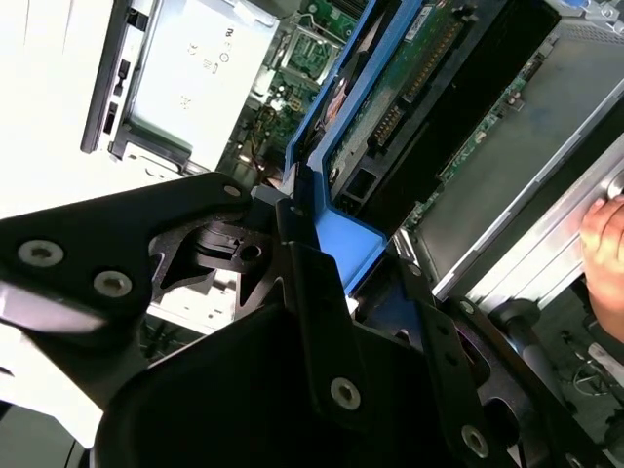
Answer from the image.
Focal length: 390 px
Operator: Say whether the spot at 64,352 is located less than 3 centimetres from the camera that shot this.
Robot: no
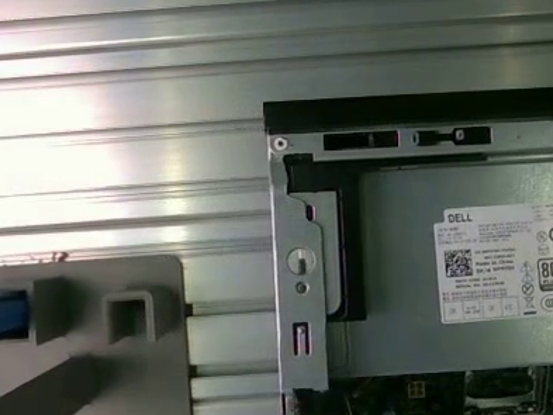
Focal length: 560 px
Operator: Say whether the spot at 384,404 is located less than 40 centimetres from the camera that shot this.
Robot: yes
